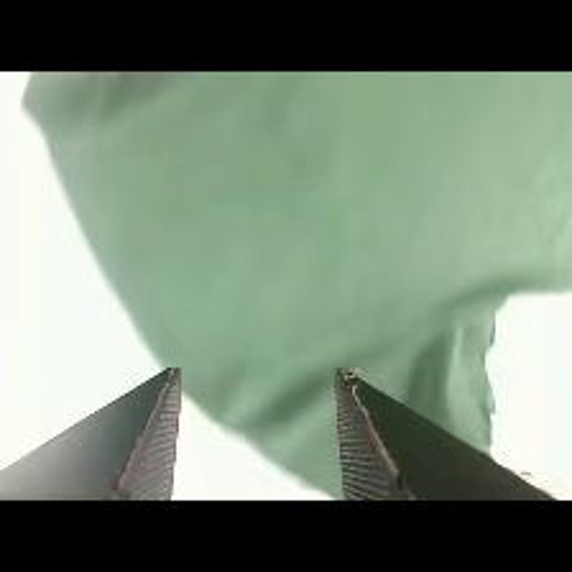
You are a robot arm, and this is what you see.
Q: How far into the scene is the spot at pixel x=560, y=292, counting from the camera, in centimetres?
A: Roughly 44.2 centimetres.
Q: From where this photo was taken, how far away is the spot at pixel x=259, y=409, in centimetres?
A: Its depth is about 32.8 centimetres.
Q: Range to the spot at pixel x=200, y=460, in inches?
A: It's about 12.7 inches away.
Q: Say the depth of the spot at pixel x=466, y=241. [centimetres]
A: Close to 35.7 centimetres.
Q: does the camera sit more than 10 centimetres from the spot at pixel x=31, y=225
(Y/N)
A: Y.
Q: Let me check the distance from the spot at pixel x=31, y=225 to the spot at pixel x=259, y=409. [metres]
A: Best guess: 0.160 metres.
